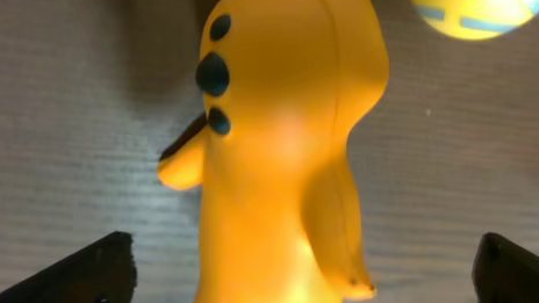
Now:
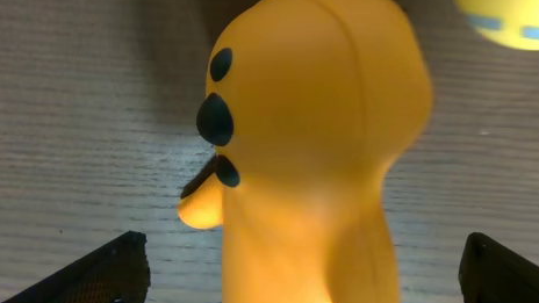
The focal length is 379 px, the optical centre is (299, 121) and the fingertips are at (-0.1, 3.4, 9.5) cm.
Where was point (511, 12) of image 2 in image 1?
[453, 4]
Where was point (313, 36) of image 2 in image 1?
[299, 7]
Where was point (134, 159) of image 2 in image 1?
[114, 124]
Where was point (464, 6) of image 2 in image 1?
out of view
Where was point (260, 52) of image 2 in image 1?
[256, 18]
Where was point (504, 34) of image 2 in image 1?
[447, 23]
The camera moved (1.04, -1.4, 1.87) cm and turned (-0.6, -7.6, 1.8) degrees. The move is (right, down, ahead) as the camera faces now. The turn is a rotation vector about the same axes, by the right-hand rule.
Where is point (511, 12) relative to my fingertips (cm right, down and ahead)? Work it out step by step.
Same point in image 1: (453, 4)
Lens distortion: small
With the camera's turn undone = (453, 4) rotated by (0.6, 7.6, -1.8) degrees = (512, -14)
Parallax in y = -14 - 12 = -26 px
Pixels from centre = -14 - 121 = -135 px
Depth = (focal length * move down - pixels from centre * move ahead) / parallax = (379 * (-1.4) - (-135) * 1.87) / (-26) = (-530.6 - (-252.45)) / (-26) = -278.15 / (-26) = 10.7 cm
Right of the camera = (x - centre x) * depth / focal length = (511 - 299) * 10.7 / 379 = 6.0 cm
Down from the camera = (y - centre y) * depth / focal length = (12 - 121) * 10.7 / 379 = -3.1 cm
From the fingertips = (right, down, depth) - fingertips = (6.0, -3.1, 10.7) - (-0.1, 3.4, 9.5) = (6.1, -6.5, 1.2) cm
Between the fingers? no
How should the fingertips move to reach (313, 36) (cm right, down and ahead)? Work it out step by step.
Same point in image 1: (299, 7)
Lens distortion: small
With the camera's turn undone = (299, 7) rotated by (0.6, 7.6, -1.8) degrees = (346, 1)
Parallax in y = 1 - 36 = -35 px
Pixels from centre = 1 - 121 = -120 px
Depth = (focal length * move down - pixels from centre * move ahead) / parallax = (379 * (-1.4) - (-120) * 1.87) / (-35) = (-530.6 - (-224.4)) / (-35) = -306.2 / (-35) = 8.7 cm
Right of the camera = (x - centre x) * depth / focal length = (313 - 299) * 8.7 / 379 = 0.3 cm
Down from the camera = (y - centre y) * depth / focal length = (36 - 121) * 8.7 / 379 = -2.0 cm
From the fingertips = (right, down, depth) - fingertips = (0.3, -2.0, 8.7) - (-0.1, 3.4, 9.5) = (0.4, -5.4, -0.8) cm
Between the fingers? no
